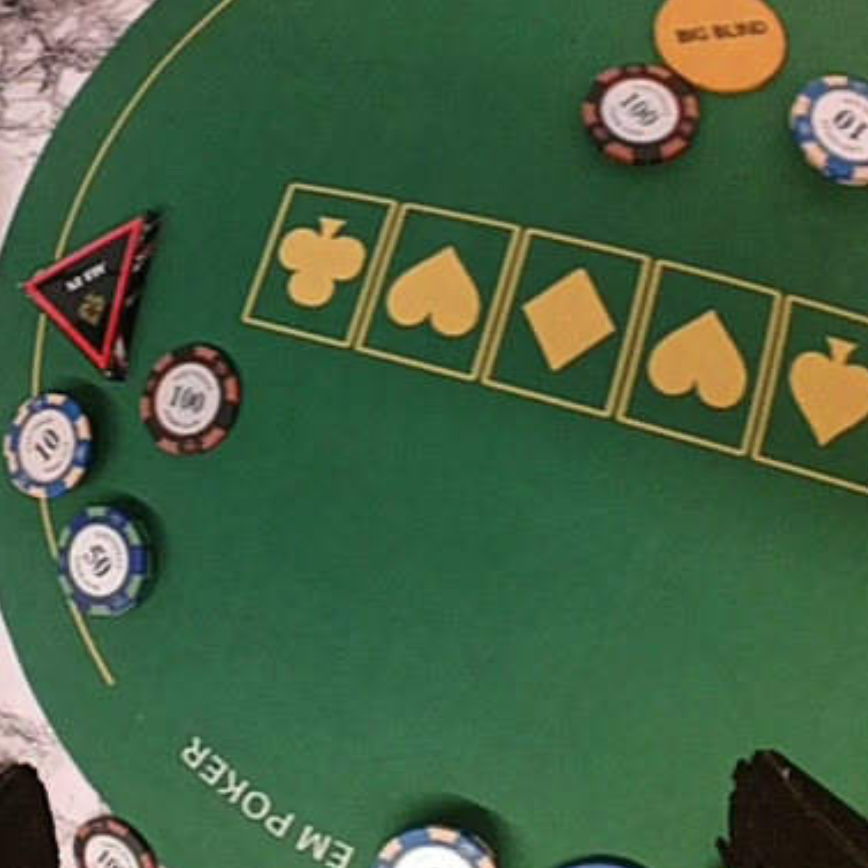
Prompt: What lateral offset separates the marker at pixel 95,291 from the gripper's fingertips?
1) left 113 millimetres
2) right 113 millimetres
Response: 1

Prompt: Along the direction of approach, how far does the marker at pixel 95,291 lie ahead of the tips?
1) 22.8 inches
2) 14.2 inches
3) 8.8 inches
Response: 3

